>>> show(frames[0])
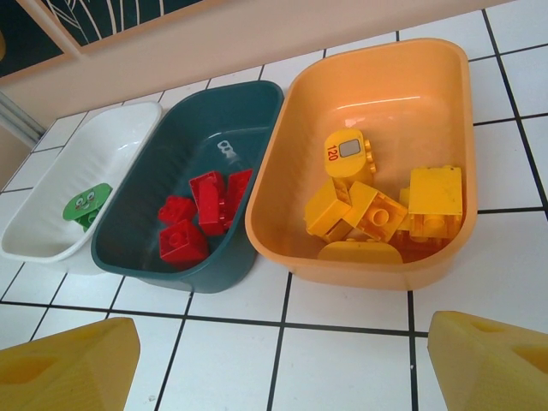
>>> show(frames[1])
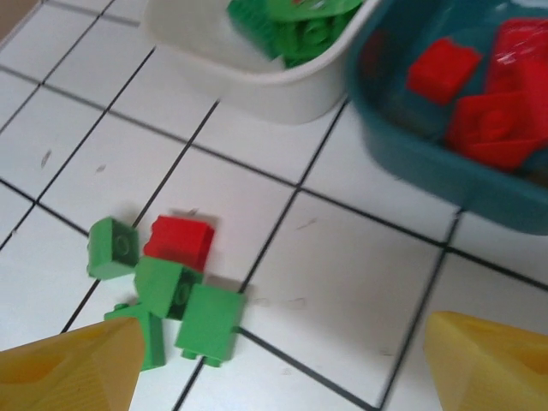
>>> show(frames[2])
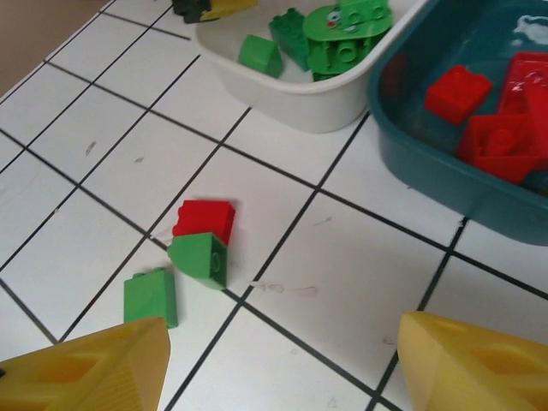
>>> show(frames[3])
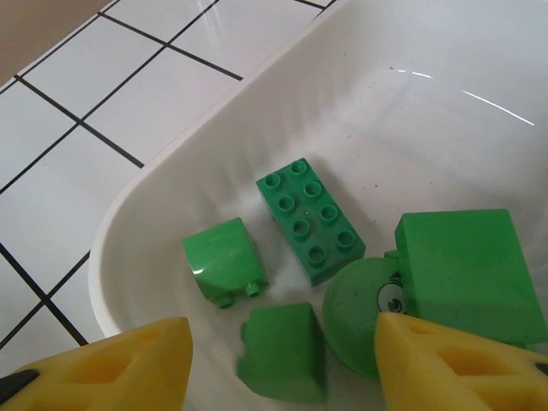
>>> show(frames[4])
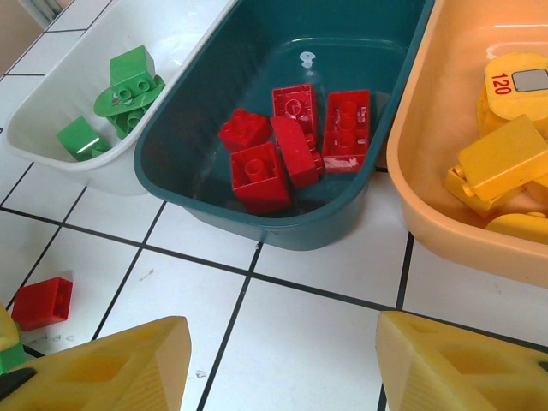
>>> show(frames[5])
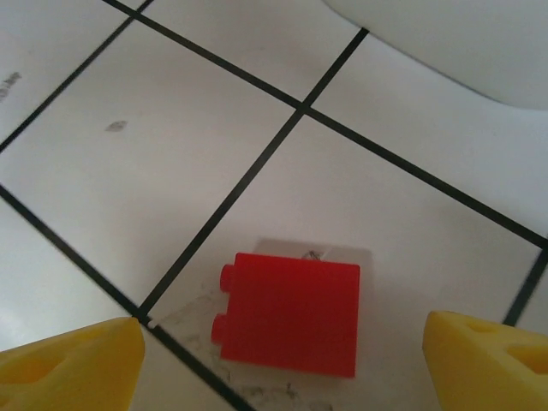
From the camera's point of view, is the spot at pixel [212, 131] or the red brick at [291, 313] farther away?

The spot at pixel [212, 131].

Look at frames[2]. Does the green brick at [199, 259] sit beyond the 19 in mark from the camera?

No.

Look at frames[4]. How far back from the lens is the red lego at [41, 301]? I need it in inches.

10.1 in.

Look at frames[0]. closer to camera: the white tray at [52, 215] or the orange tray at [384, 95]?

The orange tray.

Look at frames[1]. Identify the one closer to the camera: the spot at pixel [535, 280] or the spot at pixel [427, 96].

The spot at pixel [535, 280].

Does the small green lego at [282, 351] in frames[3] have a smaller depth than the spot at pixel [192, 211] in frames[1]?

Yes.

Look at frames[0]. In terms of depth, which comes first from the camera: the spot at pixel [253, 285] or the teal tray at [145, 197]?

The spot at pixel [253, 285].

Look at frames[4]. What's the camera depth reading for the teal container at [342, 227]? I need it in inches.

8.3 in.

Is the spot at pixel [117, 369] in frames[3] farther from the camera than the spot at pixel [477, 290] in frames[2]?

No.

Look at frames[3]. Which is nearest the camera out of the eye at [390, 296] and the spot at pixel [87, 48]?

The eye at [390, 296].

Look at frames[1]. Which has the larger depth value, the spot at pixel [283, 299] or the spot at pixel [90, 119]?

The spot at pixel [90, 119].

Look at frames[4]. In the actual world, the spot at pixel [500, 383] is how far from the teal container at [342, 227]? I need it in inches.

6.1 in.

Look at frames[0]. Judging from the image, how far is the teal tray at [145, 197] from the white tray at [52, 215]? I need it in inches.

6.7 in.

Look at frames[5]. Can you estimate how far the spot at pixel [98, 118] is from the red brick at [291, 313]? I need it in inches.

4.6 in.

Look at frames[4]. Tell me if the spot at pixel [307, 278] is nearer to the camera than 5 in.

No.

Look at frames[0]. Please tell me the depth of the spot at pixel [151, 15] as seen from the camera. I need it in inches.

19.9 in.

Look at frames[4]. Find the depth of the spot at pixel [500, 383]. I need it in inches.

2.2 in.

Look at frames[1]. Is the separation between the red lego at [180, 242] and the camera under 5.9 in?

No.

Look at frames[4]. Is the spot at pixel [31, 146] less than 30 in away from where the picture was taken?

Yes.

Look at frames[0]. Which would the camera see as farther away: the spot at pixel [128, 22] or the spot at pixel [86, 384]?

The spot at pixel [128, 22].

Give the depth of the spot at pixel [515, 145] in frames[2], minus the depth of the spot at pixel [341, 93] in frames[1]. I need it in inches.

-1.8 in.

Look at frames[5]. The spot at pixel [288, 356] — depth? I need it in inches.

3.7 in.

